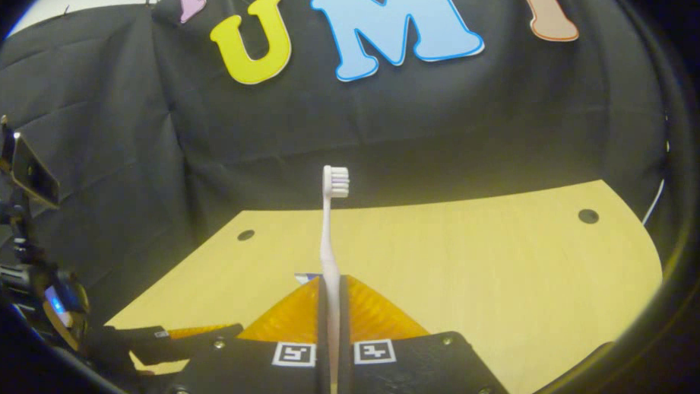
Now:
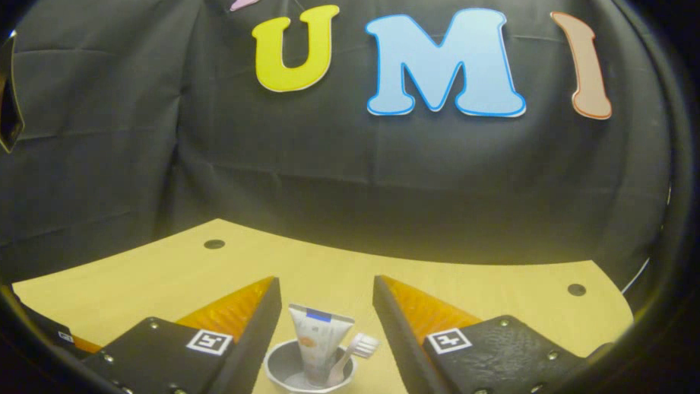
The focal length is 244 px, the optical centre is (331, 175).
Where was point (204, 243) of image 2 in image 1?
[238, 237]
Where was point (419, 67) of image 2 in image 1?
[372, 28]
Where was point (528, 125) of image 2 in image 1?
[492, 59]
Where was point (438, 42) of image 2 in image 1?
[382, 1]
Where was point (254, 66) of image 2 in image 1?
[224, 67]
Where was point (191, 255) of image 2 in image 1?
[230, 250]
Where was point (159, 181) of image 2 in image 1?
[180, 193]
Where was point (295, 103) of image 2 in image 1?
[273, 90]
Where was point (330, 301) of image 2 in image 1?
[353, 260]
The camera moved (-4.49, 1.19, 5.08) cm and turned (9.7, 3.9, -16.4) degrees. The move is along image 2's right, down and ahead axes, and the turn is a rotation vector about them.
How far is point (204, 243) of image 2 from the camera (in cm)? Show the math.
In image 1: (238, 237)
Lens distortion: too large to triangulate
Depth ≈ 49.7 cm
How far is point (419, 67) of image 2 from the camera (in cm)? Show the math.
In image 1: (372, 28)
Lens distortion: too large to triangulate
Depth ≈ 46.3 cm
